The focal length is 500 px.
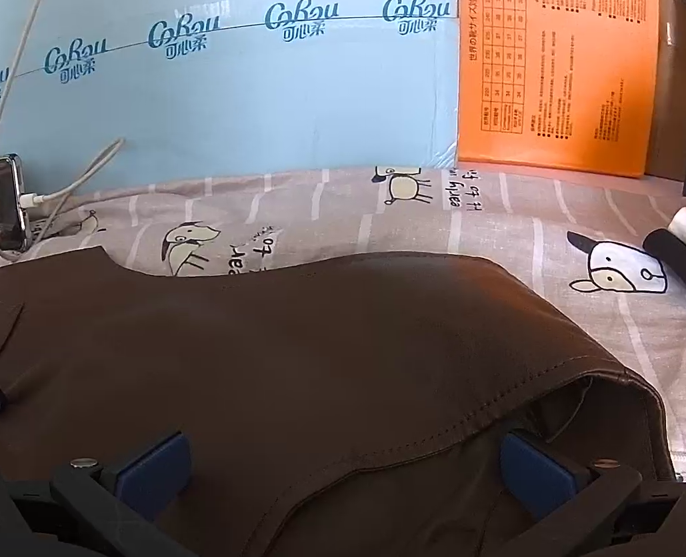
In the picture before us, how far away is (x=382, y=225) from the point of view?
260mm

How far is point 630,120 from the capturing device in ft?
1.310

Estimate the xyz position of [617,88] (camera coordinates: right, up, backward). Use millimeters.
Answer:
(253, 182, -389)

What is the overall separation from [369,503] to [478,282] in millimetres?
94

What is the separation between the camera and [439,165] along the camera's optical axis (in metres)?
0.410

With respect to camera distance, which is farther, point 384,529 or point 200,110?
point 200,110

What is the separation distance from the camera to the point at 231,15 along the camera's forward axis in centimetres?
32.4

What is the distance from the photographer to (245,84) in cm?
35.1

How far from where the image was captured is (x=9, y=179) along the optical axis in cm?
30.5

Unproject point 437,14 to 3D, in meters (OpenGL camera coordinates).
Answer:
(0.072, 0.207, -0.344)

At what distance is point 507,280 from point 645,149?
34.0 centimetres

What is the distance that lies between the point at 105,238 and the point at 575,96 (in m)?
0.408

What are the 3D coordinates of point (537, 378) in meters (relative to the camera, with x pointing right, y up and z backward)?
(0.060, -0.030, -0.144)

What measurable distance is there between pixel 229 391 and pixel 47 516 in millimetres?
103

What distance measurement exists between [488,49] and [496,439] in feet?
1.215

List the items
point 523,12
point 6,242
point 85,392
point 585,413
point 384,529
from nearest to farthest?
point 384,529
point 585,413
point 85,392
point 6,242
point 523,12

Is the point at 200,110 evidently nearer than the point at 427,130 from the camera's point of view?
Yes

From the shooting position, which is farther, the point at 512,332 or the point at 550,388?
the point at 512,332

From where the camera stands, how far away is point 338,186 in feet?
1.213

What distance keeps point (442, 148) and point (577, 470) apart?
0.347 m

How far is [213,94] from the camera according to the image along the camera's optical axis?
13.78 inches

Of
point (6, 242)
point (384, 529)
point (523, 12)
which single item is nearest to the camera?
point (384, 529)

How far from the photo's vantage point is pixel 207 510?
13.3 centimetres
